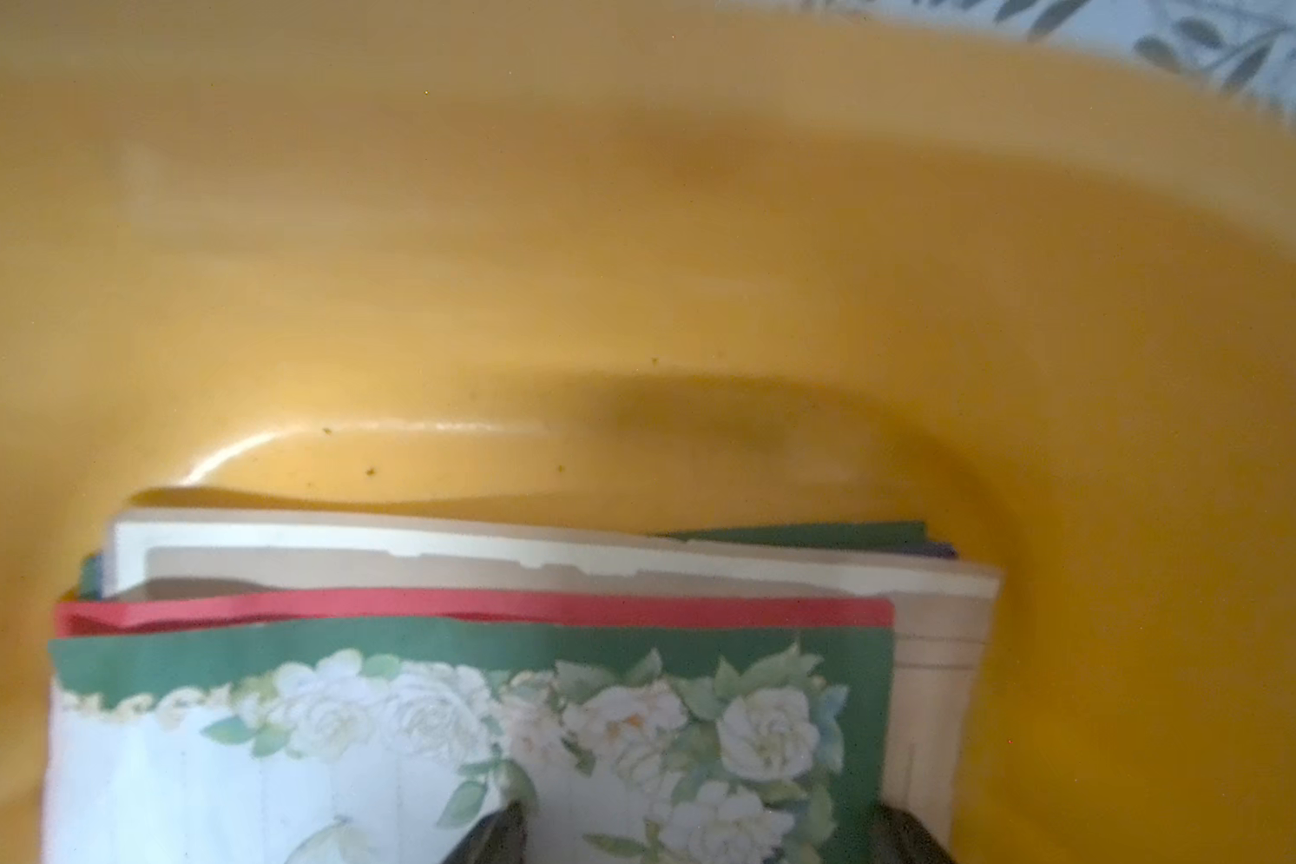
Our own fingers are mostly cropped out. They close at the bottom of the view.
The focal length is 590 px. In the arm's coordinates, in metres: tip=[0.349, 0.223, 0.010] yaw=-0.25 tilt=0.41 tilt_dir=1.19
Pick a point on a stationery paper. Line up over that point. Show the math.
Stationery paper: at (279, 765)
Spot straight below the gripper: (708, 846)
Gap right in the picture ≈ -0.062 m
Gap up in the picture ≈ 0.016 m
Picture right, in the arm's axes = (cos(yaw), sin(yaw)) = (cos(-0.25), sin(-0.25)) = (0.969, -0.247)
Picture up, in the arm's axes = (-sin(yaw), cos(yaw)) = (0.247, 0.969)
Move = gap right × picture right + gap up × picture up = -0.062 × (0.969, -0.247) + 0.016 × (0.247, 0.969) = (-0.056, 0.031) m
New position = tip + move = (0.349, 0.223) + (-0.056, 0.031) = (0.293, 0.254) m
Length of the move = √((-0.056)² + 0.031²) = 0.064 m
Lined up already (within 0.02 m)? 0.064 ≥ 0.02, so no
